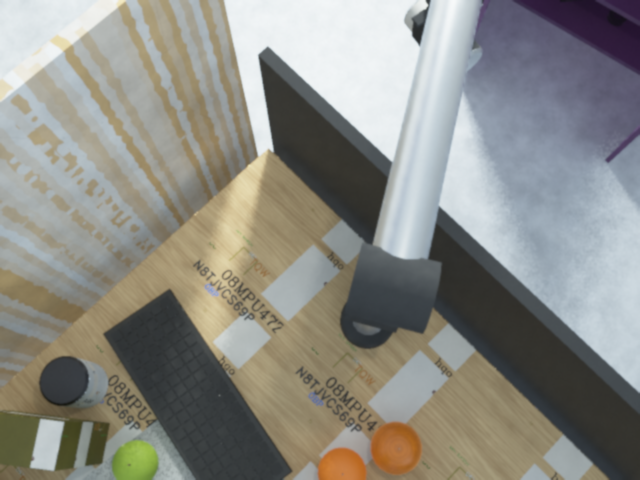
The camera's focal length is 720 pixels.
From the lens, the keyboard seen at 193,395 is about 115 centimeters away.
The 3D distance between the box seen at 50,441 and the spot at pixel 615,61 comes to 194 centimeters.
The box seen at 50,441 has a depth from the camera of 94 centimeters.
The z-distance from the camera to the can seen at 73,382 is 107 centimeters.
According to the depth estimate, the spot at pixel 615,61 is 218 centimeters from the camera.
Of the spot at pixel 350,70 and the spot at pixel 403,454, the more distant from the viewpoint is the spot at pixel 350,70.
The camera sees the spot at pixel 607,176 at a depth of 209 centimeters.
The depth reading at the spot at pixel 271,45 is 220 centimeters.
